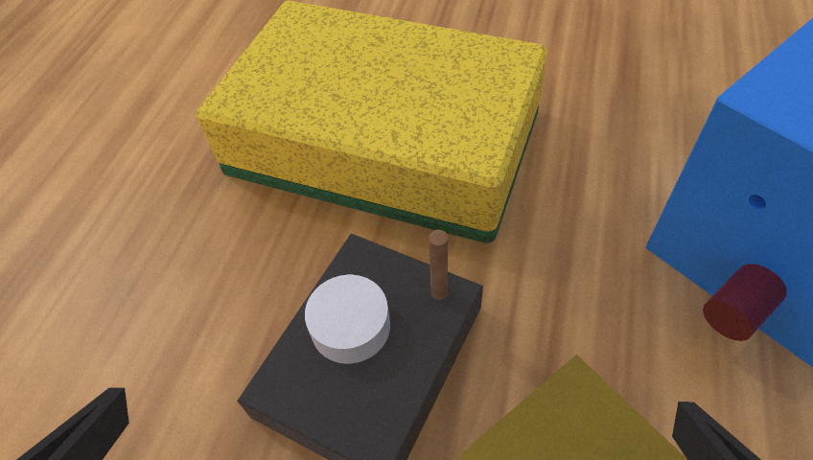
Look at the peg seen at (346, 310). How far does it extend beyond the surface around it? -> 1.0 cm
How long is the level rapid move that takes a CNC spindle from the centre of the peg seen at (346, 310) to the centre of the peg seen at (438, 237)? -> 2.9 cm
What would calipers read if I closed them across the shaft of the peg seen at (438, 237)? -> 0.5 cm
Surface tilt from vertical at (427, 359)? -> 90 degrees
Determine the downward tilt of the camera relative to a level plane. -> 54 degrees
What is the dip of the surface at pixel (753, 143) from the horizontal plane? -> 90 degrees
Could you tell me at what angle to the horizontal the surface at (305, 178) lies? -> 89 degrees
